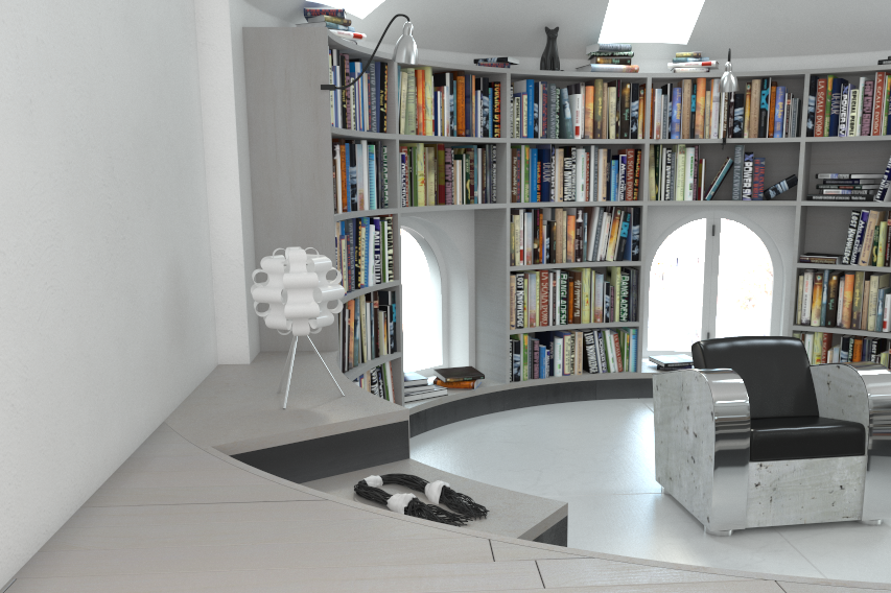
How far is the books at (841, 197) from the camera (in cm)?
570.1
